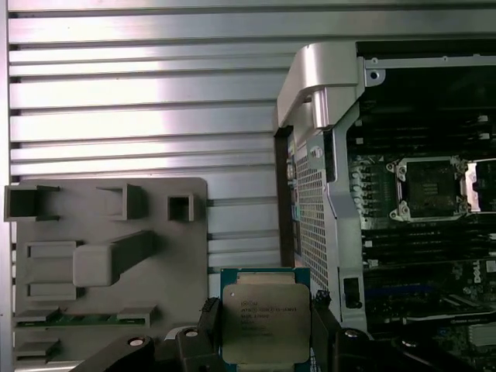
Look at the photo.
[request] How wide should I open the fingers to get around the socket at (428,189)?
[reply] 2.3 inches
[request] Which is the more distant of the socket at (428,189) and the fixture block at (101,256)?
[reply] the socket
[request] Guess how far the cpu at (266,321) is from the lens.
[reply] 5.9 inches
